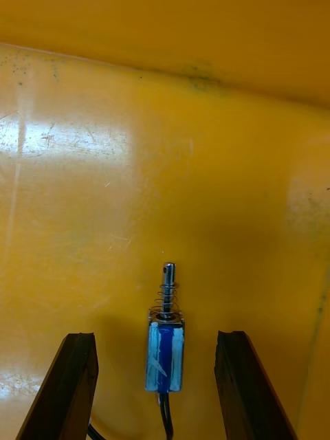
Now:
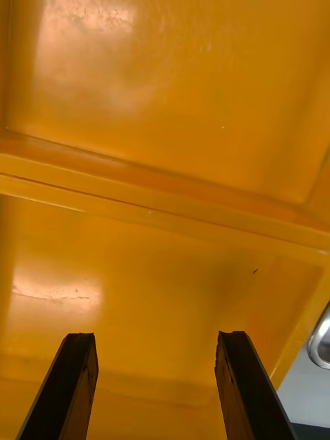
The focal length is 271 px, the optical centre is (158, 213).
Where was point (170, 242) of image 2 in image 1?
out of view
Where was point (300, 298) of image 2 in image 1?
out of view
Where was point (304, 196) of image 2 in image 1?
out of view
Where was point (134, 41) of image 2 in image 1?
out of view
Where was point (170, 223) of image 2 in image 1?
out of view
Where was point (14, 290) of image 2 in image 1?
out of view
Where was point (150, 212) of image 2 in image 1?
out of view
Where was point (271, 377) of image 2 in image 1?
out of view
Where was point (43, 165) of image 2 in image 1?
out of view
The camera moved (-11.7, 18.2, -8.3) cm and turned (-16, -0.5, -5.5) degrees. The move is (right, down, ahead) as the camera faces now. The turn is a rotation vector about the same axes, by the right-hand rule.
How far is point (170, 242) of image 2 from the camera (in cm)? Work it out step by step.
Match in image 1: out of view, so can't triangulate
Depth by eye ≈ 28.5 cm
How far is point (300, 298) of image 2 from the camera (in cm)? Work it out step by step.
Match in image 1: out of view, so can't triangulate
Depth by eye ≈ 25.0 cm
